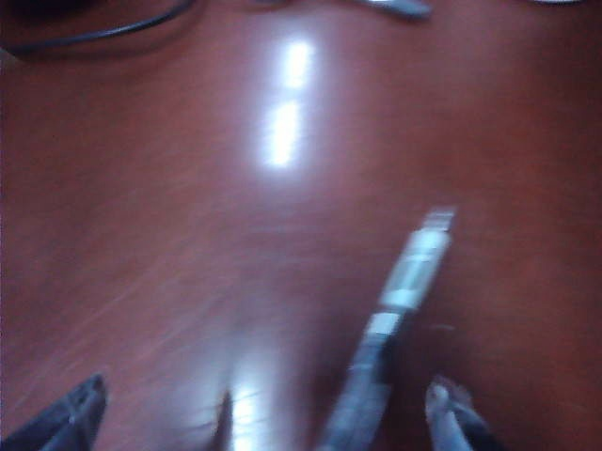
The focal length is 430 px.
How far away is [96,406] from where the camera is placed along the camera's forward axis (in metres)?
0.09

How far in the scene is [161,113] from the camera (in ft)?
0.80

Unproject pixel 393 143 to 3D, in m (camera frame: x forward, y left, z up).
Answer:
(0.230, -0.046, 0.045)

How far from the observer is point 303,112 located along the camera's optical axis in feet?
0.79

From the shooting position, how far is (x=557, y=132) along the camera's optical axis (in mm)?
229

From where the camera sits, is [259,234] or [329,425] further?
[259,234]

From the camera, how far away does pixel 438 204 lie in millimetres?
215

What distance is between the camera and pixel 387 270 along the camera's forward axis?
20.3 centimetres

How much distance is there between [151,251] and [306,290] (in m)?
0.08

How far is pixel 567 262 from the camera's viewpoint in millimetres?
201

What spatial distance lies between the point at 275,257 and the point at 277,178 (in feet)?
0.15

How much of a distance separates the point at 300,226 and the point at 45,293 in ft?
0.41

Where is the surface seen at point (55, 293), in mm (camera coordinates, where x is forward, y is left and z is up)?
(204, 121, -32)

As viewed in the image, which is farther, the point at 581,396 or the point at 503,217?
the point at 503,217

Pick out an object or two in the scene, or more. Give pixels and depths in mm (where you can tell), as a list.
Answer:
- clear-and-silver ballpoint pen (400, 311)
- glossy reddish-brown counter (142, 236): 214 mm

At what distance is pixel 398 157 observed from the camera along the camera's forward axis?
8.91 inches

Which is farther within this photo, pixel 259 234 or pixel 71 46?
pixel 71 46

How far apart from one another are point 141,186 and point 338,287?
4.57 inches
